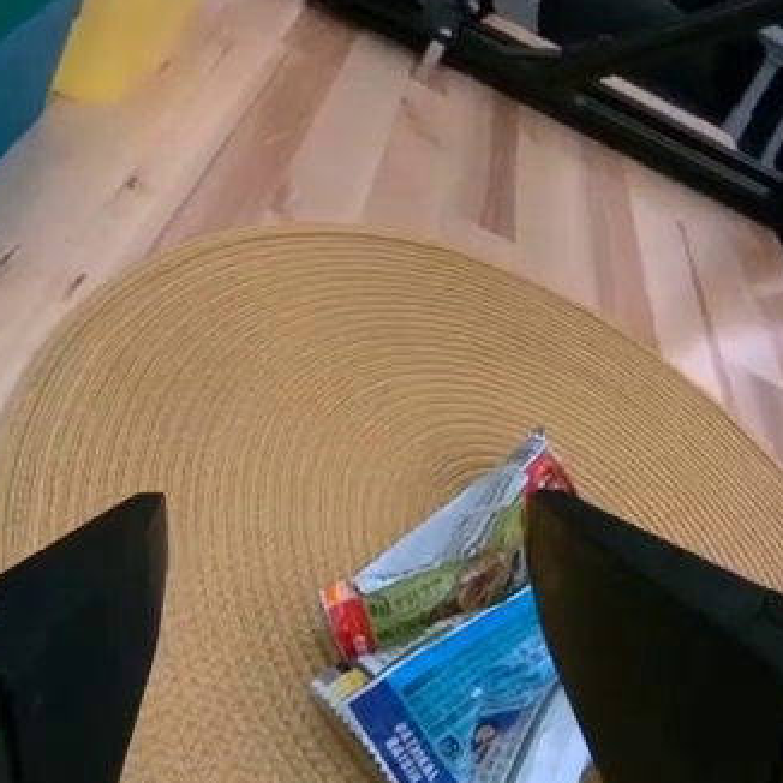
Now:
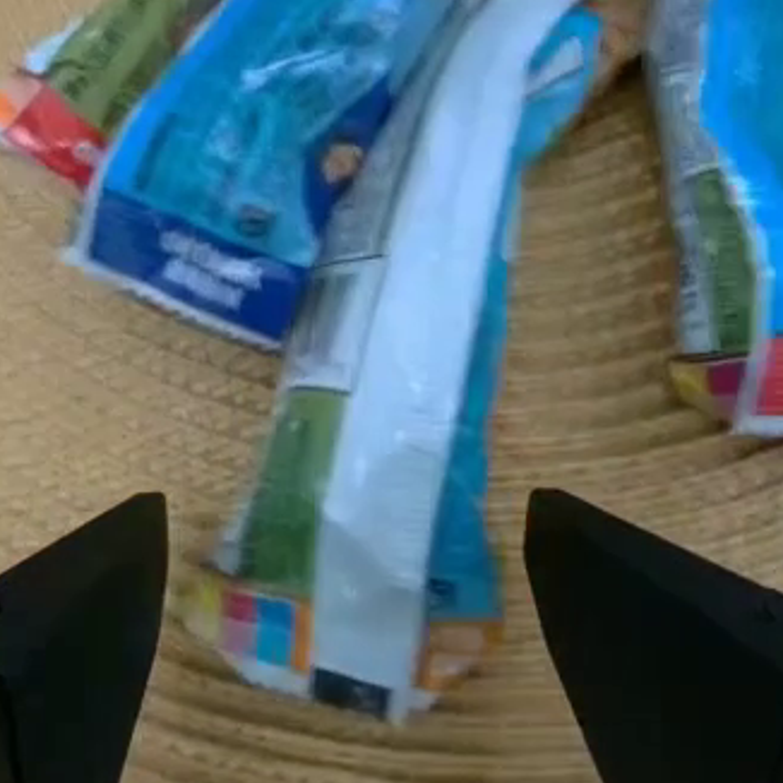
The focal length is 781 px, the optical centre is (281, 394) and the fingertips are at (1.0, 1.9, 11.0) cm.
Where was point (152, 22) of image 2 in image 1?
[429, 601]
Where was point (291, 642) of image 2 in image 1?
out of view
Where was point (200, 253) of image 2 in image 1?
[411, 743]
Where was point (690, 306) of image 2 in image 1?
out of view
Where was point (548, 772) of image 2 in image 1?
out of view
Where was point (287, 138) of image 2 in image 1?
[478, 713]
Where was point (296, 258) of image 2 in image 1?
[458, 778]
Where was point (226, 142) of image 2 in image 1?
[458, 701]
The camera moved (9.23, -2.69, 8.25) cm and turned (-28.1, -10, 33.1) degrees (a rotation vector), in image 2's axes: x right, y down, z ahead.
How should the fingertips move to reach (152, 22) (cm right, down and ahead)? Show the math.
In image 1: (429, 601)
Lens distortion: small
Without the rotation = (429, 601) rotated by (28.1, 10, -33.1) degrees = (560, 64)
Shift in x = 560 - 152 = 408 px
Pixels from centre = 560 - 281 = 279 px
Depth = (focal length · move right - pixels from centre · move ahead) / shift = (781 · 9.23 - 279 · 8.25) / 408 = (7208.63 - 2301.75) / 408 = 4906.88 / 408 = 12.0 cm
Right of the camera = (x - centre x) · depth / focal length = (152 - 281) · 12.0 / 781 = -2.0 cm
Down from the camera = (y - centre y) · depth / focal length = (22 - 394) · 12.0 / 781 = -5.7 cm
From the fingertips = (right, down, depth) - fingertips = (-2.0, -5.7, 12.0) - (1.0, 1.9, 11.0) = (-3.0, -7.6, 1.0) cm
Between the fingers? no
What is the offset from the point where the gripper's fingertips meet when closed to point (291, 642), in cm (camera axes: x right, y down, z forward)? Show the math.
In image 1: out of view, so can't triangulate
Depth ≈ 10.0 cm
Right of the camera = (x - centre x) · depth / focal length = (291 - 281) · 10.0 / 781 = 0.1 cm
Down from the camera = (y - centre y) · depth / focal length = (642 - 394) · 10.0 / 781 = 3.2 cm
From the fingertips = (right, down, depth) - fingertips = (0.1, 3.2, 10.0) - (1.0, 1.9, 11.0) = (-0.9, 1.3, -1.0) cm
Between the fingers? yes
